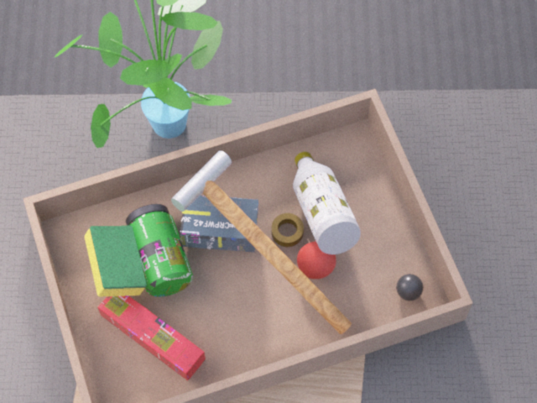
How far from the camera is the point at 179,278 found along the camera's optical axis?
1790 mm

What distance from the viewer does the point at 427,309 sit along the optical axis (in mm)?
1831

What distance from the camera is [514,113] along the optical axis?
1.988m

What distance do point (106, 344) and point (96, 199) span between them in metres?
0.245

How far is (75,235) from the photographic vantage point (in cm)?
189.0

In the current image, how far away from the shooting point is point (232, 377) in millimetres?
1712

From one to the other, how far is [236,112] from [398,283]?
0.419 metres

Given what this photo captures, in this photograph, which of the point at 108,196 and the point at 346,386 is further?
the point at 108,196

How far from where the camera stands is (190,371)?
1.764m

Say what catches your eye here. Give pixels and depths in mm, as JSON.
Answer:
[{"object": "box", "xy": [216, 226], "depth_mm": 1794}]

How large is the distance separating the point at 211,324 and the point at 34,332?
0.279 m

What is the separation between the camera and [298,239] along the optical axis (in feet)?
6.126

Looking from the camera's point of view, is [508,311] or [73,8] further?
[73,8]

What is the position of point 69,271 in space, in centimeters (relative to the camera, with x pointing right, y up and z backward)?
(-32.0, -11.3, -186.3)

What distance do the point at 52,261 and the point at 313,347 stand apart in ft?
1.440

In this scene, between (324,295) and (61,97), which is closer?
(324,295)

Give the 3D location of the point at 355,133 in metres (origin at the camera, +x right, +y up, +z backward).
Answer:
(0.147, 0.116, -1.968)

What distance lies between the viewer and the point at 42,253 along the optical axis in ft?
5.901
